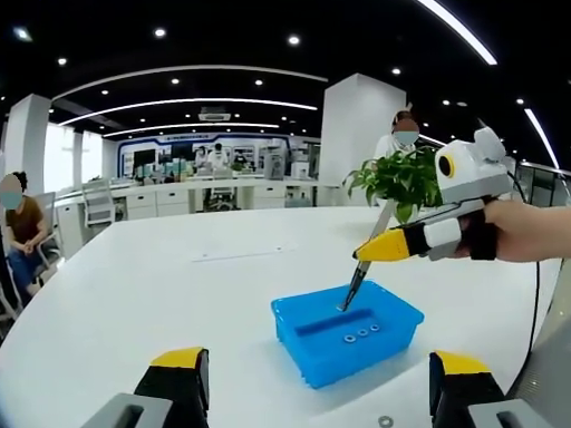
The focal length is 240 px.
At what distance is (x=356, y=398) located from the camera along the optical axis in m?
0.18

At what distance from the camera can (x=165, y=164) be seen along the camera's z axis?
191.09 inches

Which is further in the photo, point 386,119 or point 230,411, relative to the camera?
point 386,119

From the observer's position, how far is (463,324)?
10.60 inches

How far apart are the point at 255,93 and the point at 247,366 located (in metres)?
5.00

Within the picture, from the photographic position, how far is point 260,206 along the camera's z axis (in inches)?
109.87

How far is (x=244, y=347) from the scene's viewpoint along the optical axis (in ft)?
0.87

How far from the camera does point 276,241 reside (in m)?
0.69

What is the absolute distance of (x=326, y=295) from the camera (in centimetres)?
30.9

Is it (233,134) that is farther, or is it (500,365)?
(233,134)

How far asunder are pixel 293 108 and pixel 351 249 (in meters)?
5.04

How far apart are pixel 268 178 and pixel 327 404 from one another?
334.0 centimetres

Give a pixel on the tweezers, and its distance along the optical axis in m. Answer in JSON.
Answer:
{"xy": [356, 279], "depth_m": 0.210}

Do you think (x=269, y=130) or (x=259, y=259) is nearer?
(x=259, y=259)

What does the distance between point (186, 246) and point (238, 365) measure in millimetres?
460

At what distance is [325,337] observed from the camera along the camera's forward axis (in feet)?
0.92

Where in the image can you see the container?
(331, 353)

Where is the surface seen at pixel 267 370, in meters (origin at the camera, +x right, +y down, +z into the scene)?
(-0.028, 0.177, 0.226)

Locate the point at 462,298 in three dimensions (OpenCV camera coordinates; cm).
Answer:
(34.9, 16.3, 34.8)
